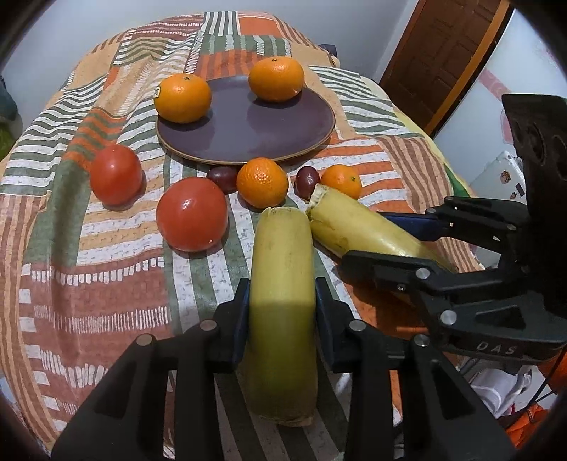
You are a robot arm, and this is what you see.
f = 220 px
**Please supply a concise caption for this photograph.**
Black robotic grippers work among assorted fruit on a cloth-covered table.

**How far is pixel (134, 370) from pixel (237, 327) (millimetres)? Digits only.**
45

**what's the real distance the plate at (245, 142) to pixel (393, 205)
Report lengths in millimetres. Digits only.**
151

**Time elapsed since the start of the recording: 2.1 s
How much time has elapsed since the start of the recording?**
The elapsed time is 2.1 s.

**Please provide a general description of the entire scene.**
A table covered with a multicoloured striped cloth holds a dark round plate, several orange and red round fruits, and two elongated yellow-green objects. Black gripper jaws reach in from the bottom of the view, and another black robotic mechanism extends in from the right. A pale wall and a brown door are visible in the background.

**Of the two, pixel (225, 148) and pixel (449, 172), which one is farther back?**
pixel (449, 172)

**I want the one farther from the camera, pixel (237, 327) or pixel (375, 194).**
pixel (375, 194)

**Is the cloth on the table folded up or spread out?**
Spread out

